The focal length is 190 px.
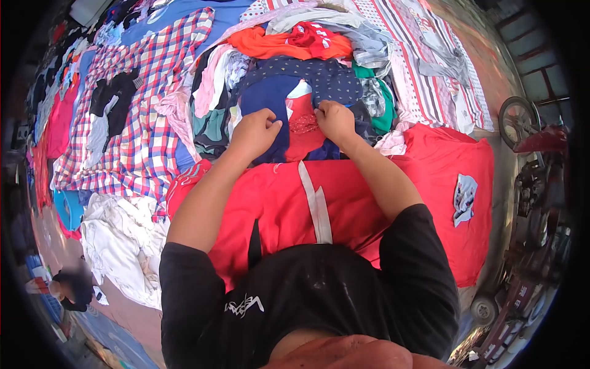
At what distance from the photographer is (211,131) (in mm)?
736

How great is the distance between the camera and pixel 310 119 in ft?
1.959

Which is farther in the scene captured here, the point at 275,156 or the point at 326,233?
the point at 275,156

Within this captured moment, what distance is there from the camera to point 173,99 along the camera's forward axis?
2.520 feet

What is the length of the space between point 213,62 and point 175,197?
0.668 meters

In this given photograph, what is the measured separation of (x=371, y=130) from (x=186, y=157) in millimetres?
848

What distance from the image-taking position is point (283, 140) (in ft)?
2.047

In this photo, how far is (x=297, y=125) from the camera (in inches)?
23.87

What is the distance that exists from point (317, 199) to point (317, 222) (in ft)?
0.312

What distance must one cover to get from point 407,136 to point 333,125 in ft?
1.841

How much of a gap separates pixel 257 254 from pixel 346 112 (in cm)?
40.5

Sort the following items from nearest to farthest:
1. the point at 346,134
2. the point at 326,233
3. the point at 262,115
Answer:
the point at 262,115, the point at 346,134, the point at 326,233

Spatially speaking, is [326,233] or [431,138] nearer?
[326,233]

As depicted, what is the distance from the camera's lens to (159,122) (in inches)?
31.35

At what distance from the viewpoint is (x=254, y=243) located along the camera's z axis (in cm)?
42.4

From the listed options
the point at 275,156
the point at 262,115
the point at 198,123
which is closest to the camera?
the point at 262,115

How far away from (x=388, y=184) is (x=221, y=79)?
2.548ft

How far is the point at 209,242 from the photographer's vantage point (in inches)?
12.89

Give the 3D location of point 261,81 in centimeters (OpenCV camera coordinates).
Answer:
(-10.4, -33.1, 60.3)

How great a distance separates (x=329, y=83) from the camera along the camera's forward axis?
1.912 feet

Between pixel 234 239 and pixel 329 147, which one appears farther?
pixel 329 147

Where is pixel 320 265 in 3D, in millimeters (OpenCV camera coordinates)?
(56, 175, 335)

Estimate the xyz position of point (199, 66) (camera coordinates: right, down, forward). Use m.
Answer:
(-0.443, -0.525, 0.725)
